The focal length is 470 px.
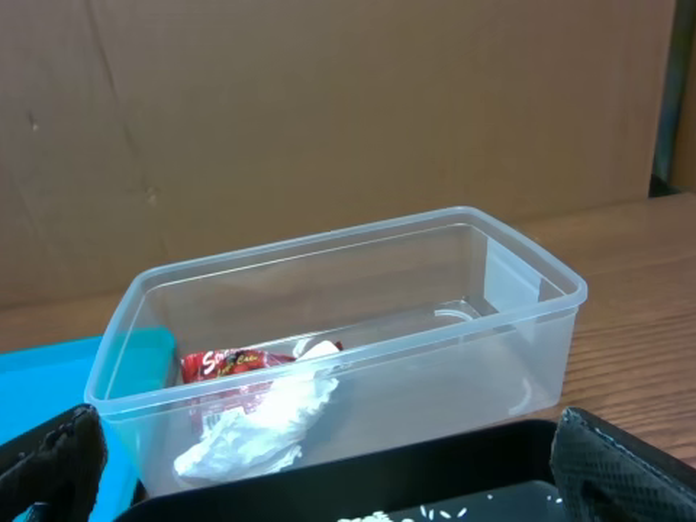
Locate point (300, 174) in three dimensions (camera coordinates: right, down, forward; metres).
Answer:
(-0.059, -0.108, 0.586)

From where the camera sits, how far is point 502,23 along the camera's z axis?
1.790 ft

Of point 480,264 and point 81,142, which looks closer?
point 480,264

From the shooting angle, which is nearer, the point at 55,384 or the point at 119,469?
the point at 119,469

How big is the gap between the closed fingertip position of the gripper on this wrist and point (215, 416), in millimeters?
207

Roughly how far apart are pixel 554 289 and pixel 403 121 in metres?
0.319

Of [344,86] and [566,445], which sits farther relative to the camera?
[344,86]

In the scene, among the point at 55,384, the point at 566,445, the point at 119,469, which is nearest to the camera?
the point at 566,445

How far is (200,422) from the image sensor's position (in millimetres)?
279

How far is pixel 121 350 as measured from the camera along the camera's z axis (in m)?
0.321

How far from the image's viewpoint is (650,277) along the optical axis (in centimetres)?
47.9

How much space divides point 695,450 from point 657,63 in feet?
1.615

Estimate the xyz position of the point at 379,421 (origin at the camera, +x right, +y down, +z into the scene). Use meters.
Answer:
(0.020, 0.105, 0.309)

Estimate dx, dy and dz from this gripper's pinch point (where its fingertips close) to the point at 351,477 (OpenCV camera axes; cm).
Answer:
(0.6, 9.1, 17.8)

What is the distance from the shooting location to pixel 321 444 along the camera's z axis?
309 millimetres

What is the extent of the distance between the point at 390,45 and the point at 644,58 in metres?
0.317

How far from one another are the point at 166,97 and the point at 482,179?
40.2cm

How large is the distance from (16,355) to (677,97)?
2.775 ft

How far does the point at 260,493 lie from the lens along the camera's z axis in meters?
0.268

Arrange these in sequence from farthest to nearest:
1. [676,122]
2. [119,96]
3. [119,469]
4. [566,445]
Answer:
[676,122], [119,96], [119,469], [566,445]

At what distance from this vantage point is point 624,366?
0.372 meters

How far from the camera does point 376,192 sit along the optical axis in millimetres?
609

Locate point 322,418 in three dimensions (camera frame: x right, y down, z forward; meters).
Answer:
(-0.016, 0.099, 0.297)

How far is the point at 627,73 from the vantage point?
590 mm

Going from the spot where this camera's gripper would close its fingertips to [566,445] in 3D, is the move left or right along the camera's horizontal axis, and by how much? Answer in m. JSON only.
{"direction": "right", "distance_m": 0.047}

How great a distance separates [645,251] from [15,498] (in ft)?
1.959

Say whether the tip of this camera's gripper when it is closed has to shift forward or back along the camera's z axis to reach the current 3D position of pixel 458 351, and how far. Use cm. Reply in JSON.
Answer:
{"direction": "forward", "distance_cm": 19.8}
